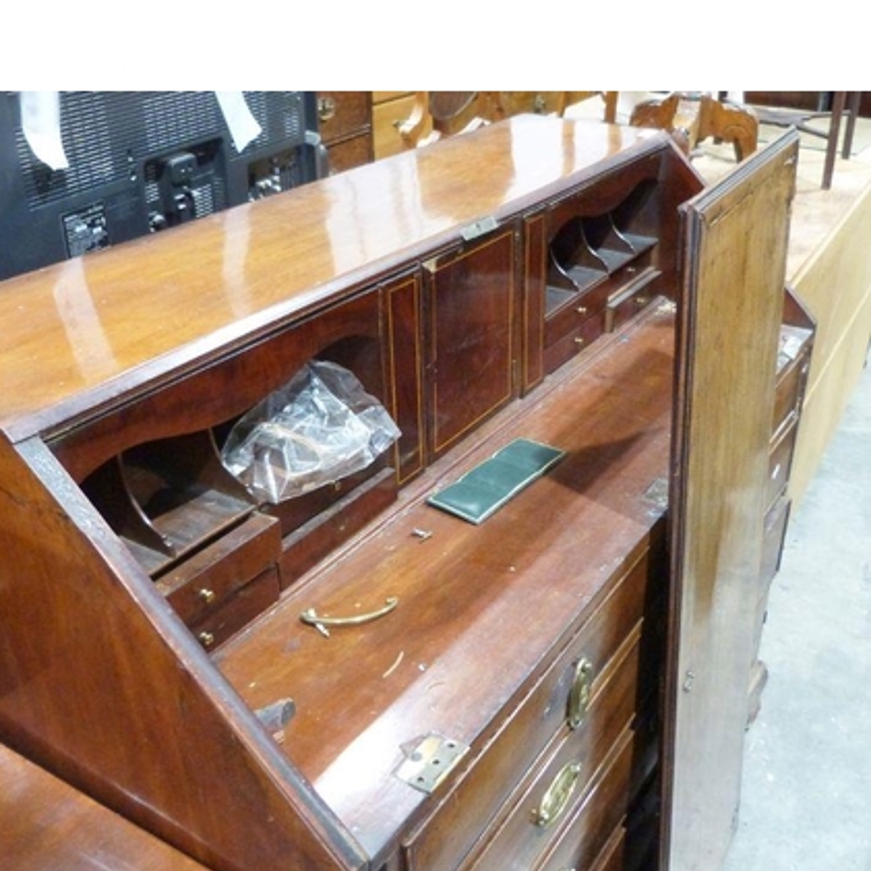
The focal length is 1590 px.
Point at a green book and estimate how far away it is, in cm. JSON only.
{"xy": [497, 481], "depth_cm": 172.3}
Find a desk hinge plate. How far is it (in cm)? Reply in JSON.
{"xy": [429, 762], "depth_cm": 135.9}
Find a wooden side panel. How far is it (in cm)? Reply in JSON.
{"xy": [716, 507], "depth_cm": 170.9}
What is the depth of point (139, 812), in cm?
135.8
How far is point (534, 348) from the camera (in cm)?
189.8
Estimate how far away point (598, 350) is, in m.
2.048
